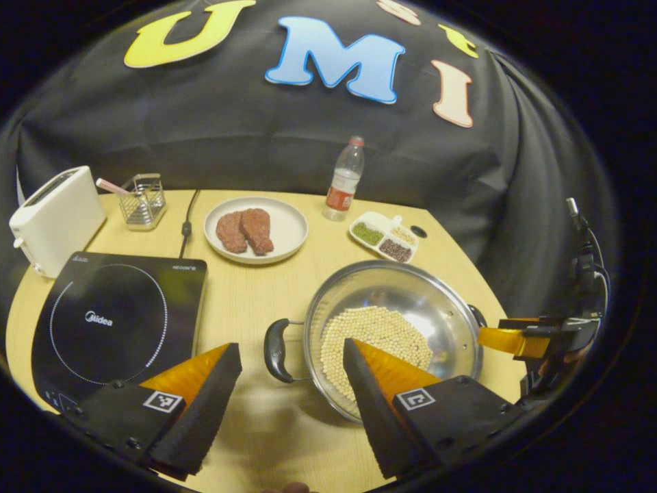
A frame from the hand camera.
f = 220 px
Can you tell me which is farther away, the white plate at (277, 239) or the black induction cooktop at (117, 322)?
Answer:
white plate
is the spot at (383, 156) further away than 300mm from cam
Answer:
yes
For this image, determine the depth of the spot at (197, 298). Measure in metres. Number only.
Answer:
0.230
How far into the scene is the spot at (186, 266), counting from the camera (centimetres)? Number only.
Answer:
26.3
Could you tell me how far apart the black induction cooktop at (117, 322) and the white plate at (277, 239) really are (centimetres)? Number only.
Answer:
33.0
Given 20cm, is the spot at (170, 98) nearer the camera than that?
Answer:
no
